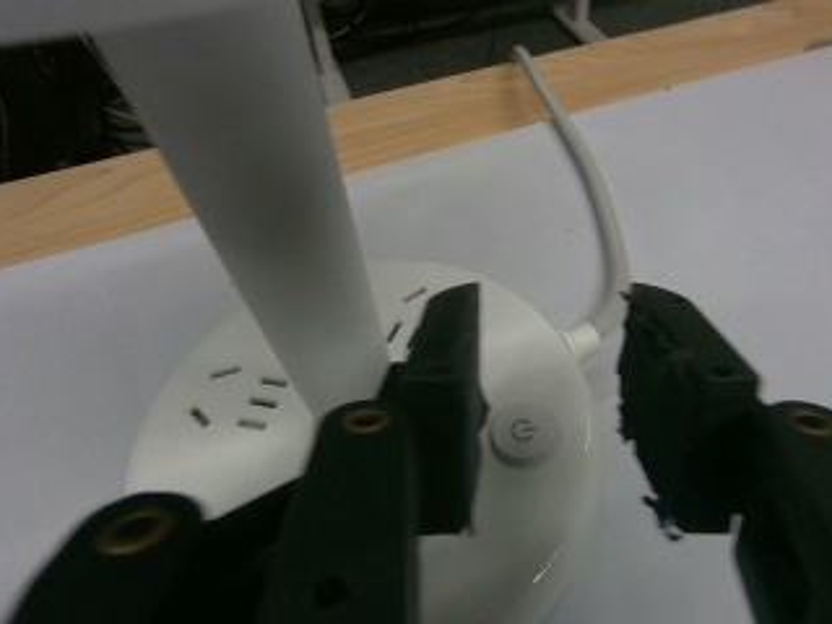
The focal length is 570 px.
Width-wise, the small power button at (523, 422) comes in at 0.016 m.
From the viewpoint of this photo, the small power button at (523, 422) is 0.140 m away.
